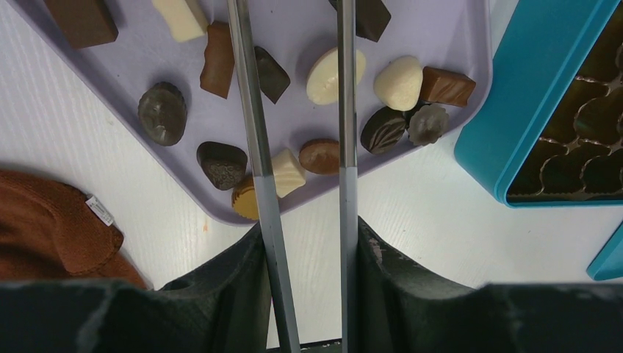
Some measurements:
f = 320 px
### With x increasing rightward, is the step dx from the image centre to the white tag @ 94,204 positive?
no

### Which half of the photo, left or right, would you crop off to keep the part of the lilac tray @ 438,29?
left

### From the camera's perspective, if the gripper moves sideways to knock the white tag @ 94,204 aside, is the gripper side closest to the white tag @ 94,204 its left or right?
left

